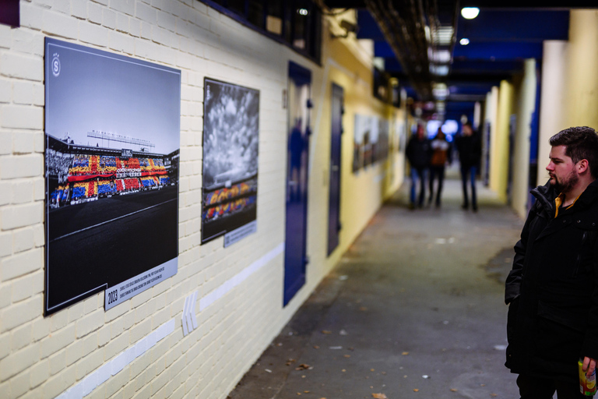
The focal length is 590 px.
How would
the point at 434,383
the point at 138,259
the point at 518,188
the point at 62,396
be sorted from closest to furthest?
the point at 62,396 < the point at 138,259 < the point at 434,383 < the point at 518,188

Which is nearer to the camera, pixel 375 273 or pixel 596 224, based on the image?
pixel 596 224

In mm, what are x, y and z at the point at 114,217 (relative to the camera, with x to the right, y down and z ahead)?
(-836, 79, 2676)

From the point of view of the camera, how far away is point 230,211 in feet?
13.9

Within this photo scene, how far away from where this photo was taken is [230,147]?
4.18 m

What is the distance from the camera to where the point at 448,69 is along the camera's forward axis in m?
12.7

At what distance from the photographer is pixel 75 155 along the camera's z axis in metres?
2.34

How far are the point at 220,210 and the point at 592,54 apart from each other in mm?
5210

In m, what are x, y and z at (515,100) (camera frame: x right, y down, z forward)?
(5.79, -2.66, 15.85)

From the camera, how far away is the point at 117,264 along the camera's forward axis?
8.98 ft

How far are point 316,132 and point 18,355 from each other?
5.31 metres

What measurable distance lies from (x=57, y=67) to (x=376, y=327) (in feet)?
14.5

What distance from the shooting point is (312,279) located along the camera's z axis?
287 inches

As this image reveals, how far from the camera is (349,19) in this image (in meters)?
9.37

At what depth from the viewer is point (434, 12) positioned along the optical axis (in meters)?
6.81

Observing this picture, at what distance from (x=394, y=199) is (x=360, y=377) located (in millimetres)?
13458

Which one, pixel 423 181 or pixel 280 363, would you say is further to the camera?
pixel 423 181

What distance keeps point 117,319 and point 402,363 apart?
9.50 feet

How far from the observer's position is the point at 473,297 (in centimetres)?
700

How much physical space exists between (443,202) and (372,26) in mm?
8321

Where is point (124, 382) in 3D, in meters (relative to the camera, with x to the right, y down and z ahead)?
(-0.84, 0.88, 2.85)

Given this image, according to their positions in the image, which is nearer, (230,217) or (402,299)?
(230,217)

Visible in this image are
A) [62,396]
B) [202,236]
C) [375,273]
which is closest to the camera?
[62,396]
